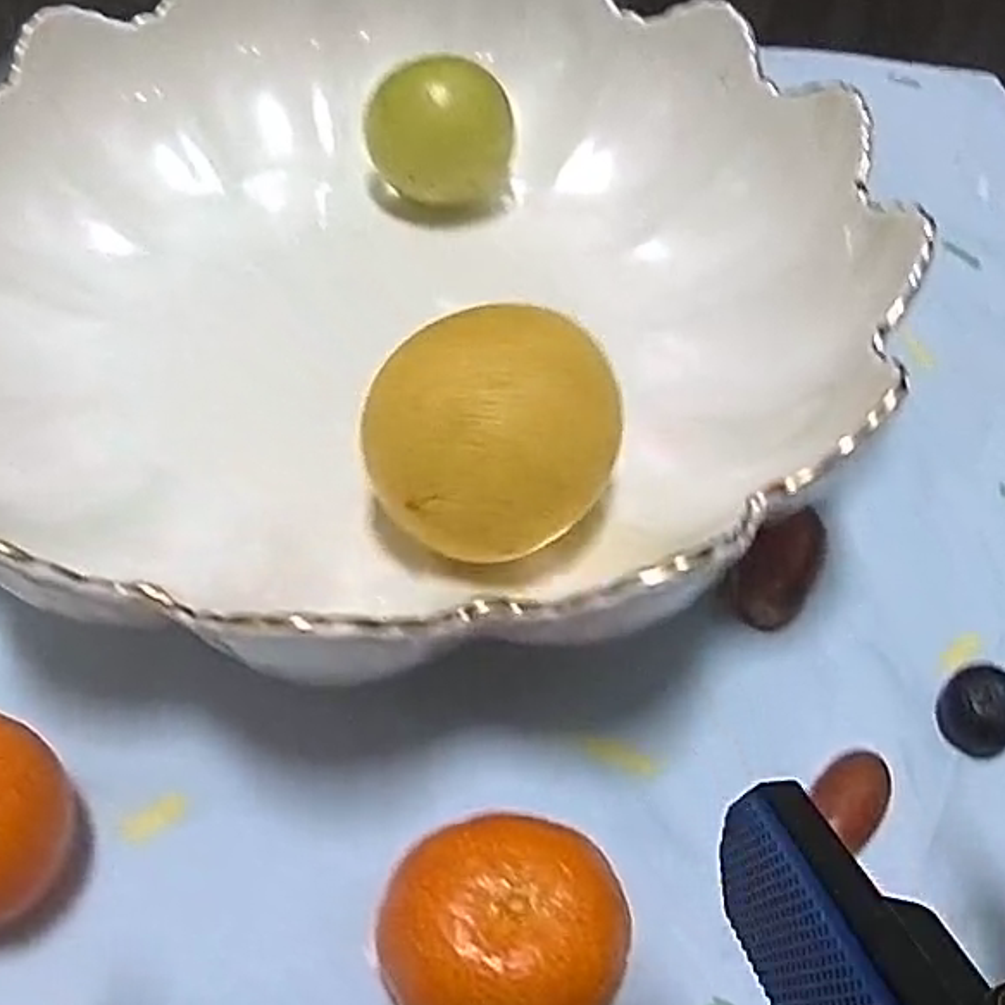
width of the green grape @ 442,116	0.05m
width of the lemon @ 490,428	0.06m
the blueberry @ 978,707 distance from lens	0.21m
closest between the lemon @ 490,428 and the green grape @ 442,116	The lemon
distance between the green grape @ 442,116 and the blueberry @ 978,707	0.22m
